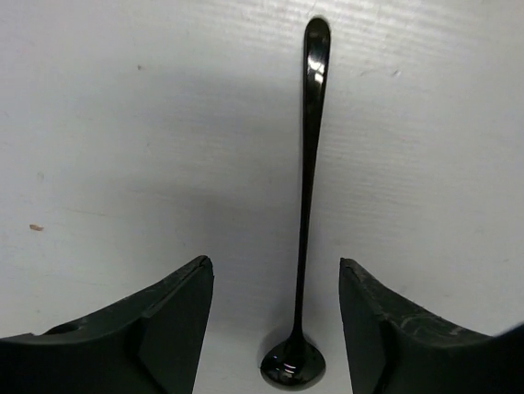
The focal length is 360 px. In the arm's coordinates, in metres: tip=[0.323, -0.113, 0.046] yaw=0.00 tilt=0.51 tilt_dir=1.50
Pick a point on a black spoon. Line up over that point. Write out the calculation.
Black spoon: pixel (292, 364)
Going straight down, the gripper lands at: (274, 228)
Offset right in the picture: about 0.009 m
Offset up in the picture: about -0.083 m
Picture right, in the arm's axes = (cos(yaw), sin(yaw)) = (cos(0.00), sin(0.00)) = (1.000, 0.000)
Picture up, in the arm's axes = (-sin(yaw), cos(yaw)) = (0.000, 1.000)
Move = offset right * picture right + offset up * picture up = 0.009 * (1.000, 0.000) + (-0.083) * (0.000, 1.000) = (0.009, -0.083) m
New position = tip + move = (0.323, -0.113) + (0.009, -0.083) = (0.332, -0.196) m
Distance to move = sqrt(0.009^2 + (-0.083)^2) = 0.083 m
Lined up before moving (within 0.02 m)? 0.083 >= 0.02, so no
